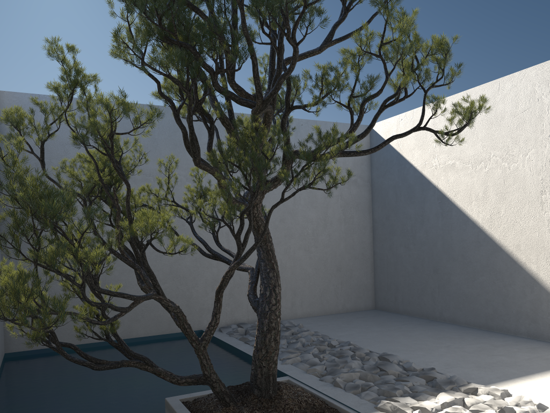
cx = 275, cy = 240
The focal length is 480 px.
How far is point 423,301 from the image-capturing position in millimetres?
6228

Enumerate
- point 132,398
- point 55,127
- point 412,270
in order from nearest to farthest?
point 132,398
point 55,127
point 412,270

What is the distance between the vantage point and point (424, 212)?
6.17 metres

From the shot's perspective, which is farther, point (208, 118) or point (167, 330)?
point (167, 330)

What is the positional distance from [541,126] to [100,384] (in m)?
4.76

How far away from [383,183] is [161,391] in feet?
14.7

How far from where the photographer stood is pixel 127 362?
2.85 meters

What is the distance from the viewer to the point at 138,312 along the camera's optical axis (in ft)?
18.3

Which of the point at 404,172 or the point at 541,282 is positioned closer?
the point at 541,282

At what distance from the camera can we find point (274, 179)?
9.74 feet

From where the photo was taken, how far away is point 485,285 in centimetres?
535

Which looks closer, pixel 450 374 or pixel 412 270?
pixel 450 374

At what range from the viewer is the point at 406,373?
378 centimetres

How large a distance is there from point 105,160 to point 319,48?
138cm

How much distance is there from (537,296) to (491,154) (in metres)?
1.59

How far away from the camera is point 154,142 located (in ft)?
18.7

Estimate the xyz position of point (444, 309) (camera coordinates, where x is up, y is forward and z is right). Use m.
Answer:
(-0.85, 5.90, 2.11)

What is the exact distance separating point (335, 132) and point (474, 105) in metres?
0.78

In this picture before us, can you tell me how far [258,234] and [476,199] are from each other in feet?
11.0

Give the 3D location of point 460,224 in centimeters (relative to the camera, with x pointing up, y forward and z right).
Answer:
(20, 565, 220)

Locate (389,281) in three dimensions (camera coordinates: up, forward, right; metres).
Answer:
(-0.58, 6.82, 1.65)

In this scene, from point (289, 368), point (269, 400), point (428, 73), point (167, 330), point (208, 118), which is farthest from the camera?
point (167, 330)

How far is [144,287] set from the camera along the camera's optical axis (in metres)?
2.65
